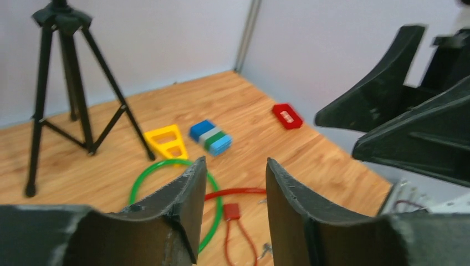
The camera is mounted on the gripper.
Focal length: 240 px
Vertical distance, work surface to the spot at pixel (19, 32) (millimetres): 193
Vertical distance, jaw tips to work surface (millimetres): 346
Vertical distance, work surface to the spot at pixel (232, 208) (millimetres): 21
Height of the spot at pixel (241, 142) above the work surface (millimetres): 0
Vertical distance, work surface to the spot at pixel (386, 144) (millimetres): 377
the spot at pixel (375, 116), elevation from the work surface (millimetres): 354
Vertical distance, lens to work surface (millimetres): 455
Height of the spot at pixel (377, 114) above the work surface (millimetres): 356
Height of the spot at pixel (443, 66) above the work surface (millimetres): 411
